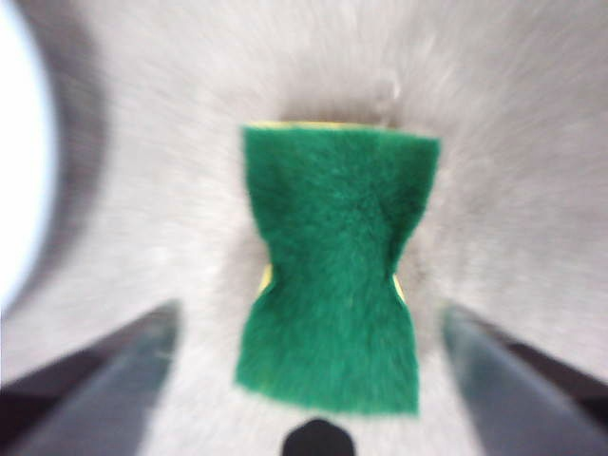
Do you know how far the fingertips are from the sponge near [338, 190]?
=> 4.1 cm
